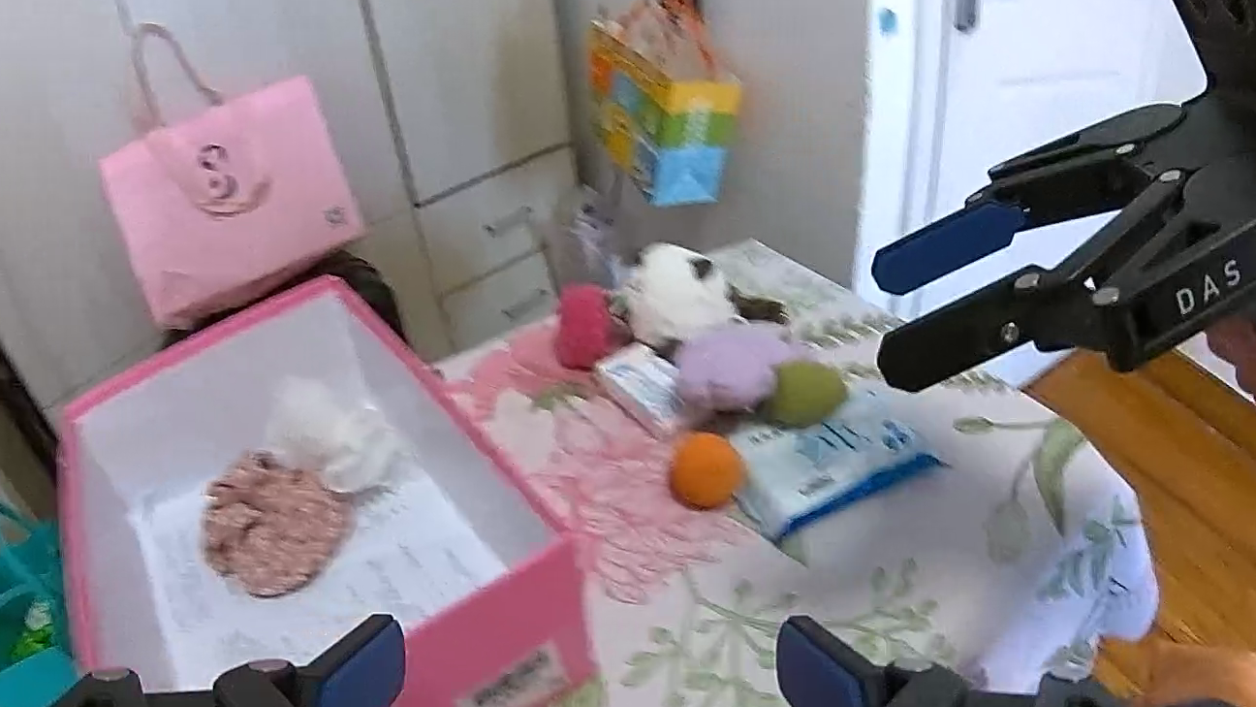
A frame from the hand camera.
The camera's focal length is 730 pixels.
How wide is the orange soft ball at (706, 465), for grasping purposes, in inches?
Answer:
1.7 in
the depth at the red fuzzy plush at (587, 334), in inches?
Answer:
19.6 in
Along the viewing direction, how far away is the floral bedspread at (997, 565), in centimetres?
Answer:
35.7 cm
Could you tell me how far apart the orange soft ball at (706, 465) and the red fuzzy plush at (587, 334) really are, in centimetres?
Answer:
14.8 cm
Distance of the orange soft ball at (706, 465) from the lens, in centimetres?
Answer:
39.9 cm
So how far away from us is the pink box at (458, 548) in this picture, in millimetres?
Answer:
403 mm
